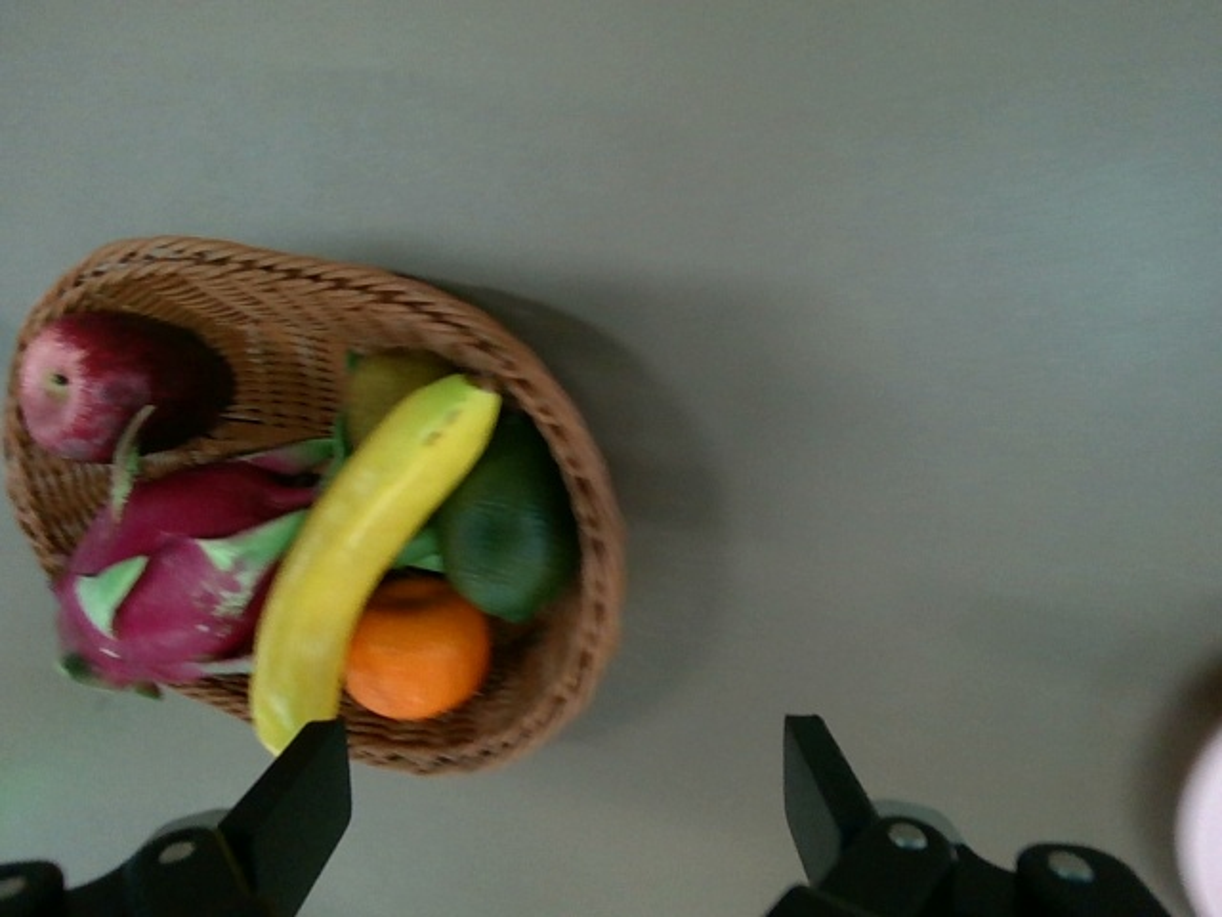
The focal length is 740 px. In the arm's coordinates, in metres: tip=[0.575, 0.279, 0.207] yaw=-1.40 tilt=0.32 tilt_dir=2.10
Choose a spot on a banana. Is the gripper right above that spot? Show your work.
Banana: pixel (365, 545)
Going straight down, the gripper lands at: (714, 494)
Gap right in the picture: about -0.133 m
Gap up in the picture: about -0.007 m
Picture right, in the arm's axes = (cos(yaw), sin(yaw)) = (cos(-1.40), sin(-1.40)) = (0.170, -0.985)
Picture up, in the arm's axes = (-sin(yaw), cos(yaw)) = (0.985, 0.170)
Move = gap right * picture right + gap up * picture up = -0.133 * (0.170, -0.985) + (-0.007) * (0.985, 0.170) = (-0.030, 0.130) m
Goal = tip + move = (0.575, 0.279) + (-0.030, 0.130) = (0.545, 0.409) m
Distance to move = sqrt((-0.030)^2 + 0.130^2) = 0.133 m
Lined up (within 0.02 m)? 0.133 >= 0.02, so no
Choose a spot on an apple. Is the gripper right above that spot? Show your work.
Apple: pixel (86, 383)
Going straight down, the gripper lands at: (714, 494)
Gap right in the picture: about -0.270 m
Gap up in the picture: about 0.059 m
Picture right, in the arm's axes = (cos(yaw), sin(yaw)) = (cos(-1.40), sin(-1.40)) = (0.170, -0.985)
Picture up, in the arm's axes = (-sin(yaw), cos(yaw)) = (0.985, 0.170)
Move = gap right * picture right + gap up * picture up = -0.270 * (0.170, -0.985) + 0.059 * (0.985, 0.170) = (0.012, 0.276) m
Goal = tip + move = (0.575, 0.279) + (0.012, 0.276) = (0.587, 0.555) m
Distance to move = sqrt(0.012^2 + 0.276^2) = 0.276 m
Lined up (within 0.02 m)? 0.276 >= 0.02, so no
